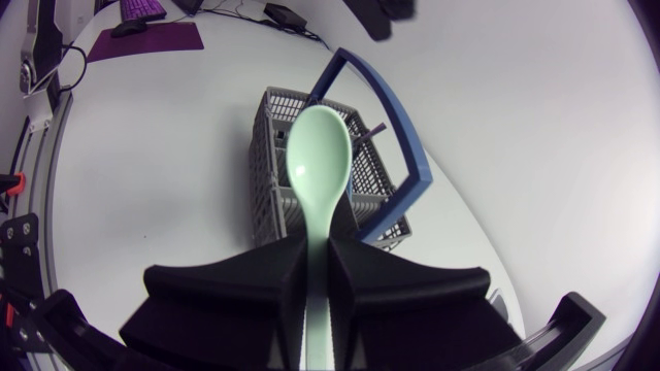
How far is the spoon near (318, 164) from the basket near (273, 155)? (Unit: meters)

0.137

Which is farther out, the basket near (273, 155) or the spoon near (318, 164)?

basket

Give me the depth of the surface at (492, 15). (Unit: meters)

0.406

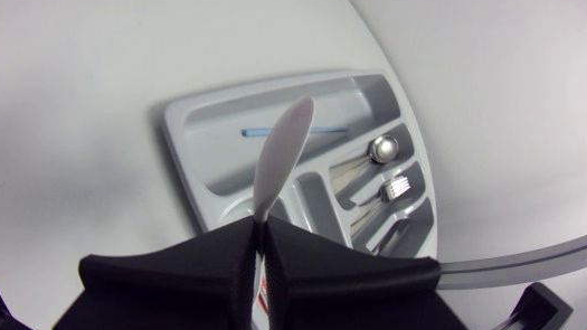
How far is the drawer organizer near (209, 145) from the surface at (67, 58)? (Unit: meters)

0.163

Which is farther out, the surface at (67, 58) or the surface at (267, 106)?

surface at (267, 106)

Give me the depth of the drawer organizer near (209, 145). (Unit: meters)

0.222

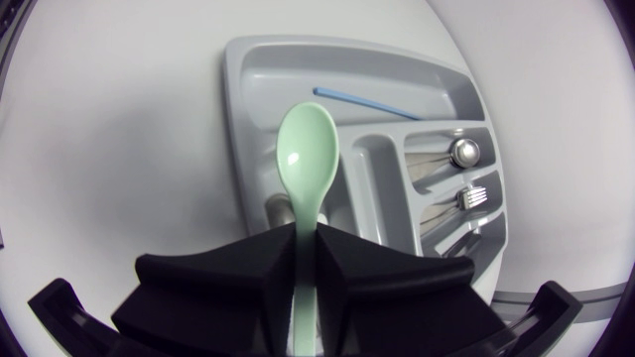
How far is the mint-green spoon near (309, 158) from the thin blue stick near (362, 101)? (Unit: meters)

0.154

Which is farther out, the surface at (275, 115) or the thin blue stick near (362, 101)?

thin blue stick near (362, 101)

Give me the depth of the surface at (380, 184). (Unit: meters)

0.187

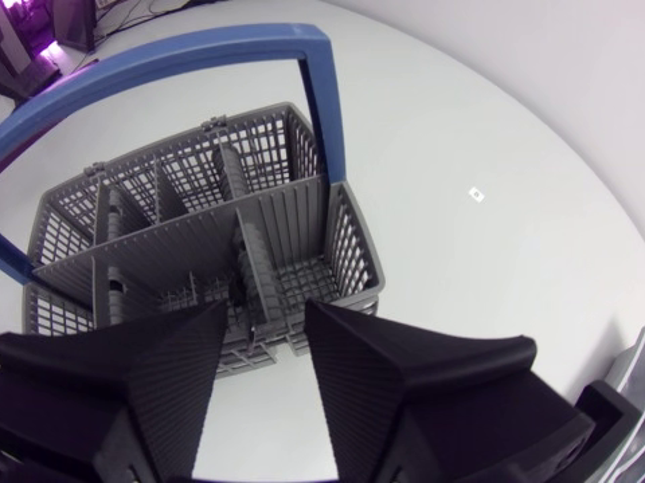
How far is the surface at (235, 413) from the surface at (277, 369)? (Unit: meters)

0.052

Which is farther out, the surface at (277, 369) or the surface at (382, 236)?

surface at (382, 236)

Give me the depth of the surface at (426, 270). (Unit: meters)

0.275

